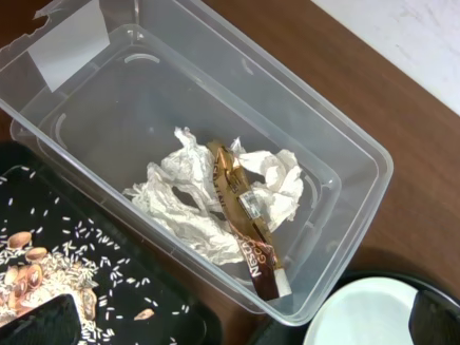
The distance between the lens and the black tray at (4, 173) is 327 mm.
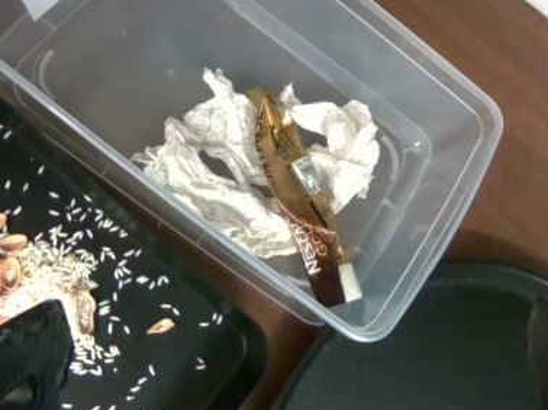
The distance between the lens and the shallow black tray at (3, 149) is 330 mm.
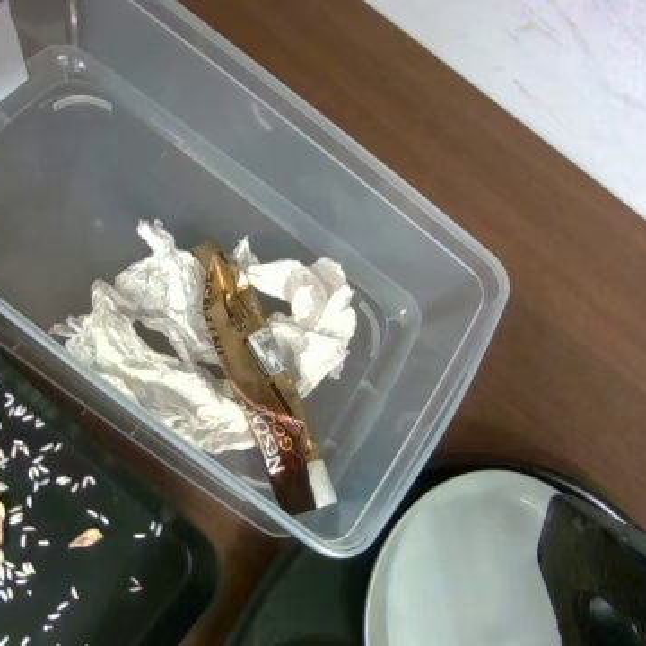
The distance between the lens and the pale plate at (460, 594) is 369 mm.
